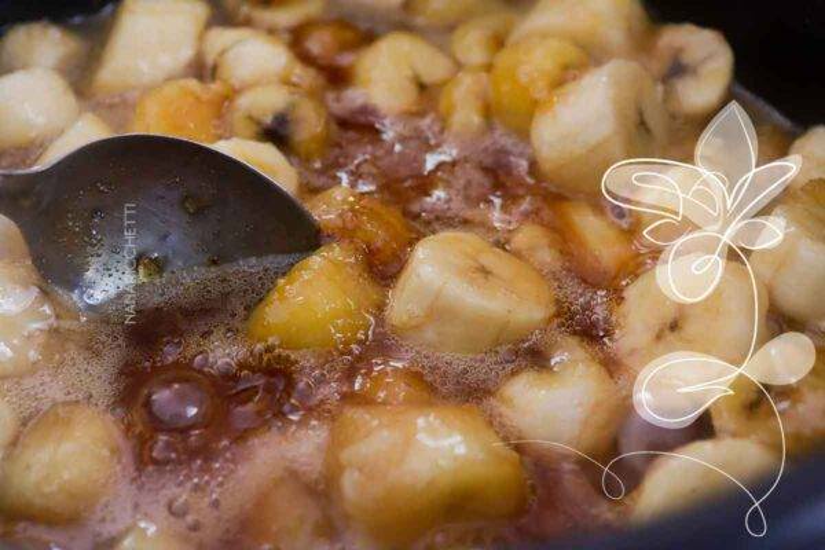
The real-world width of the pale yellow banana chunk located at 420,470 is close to 3.4cm.
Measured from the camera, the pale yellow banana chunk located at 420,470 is 23.7cm away.
